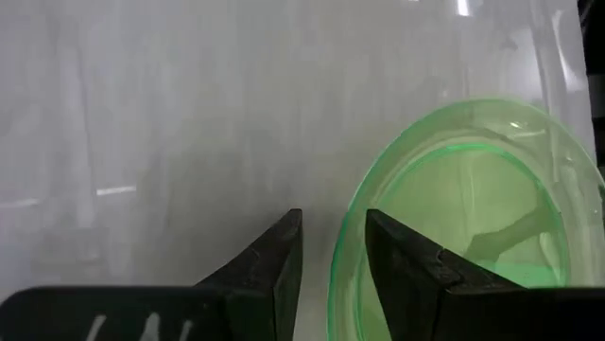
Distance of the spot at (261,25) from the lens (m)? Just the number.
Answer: 0.114
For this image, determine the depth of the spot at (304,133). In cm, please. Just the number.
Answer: 11.8
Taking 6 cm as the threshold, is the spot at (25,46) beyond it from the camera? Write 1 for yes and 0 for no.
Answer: 1
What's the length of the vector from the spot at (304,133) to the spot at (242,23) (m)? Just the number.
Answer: 0.046
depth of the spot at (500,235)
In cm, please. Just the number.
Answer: 14.6
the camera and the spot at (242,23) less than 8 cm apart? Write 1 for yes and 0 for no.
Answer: 0
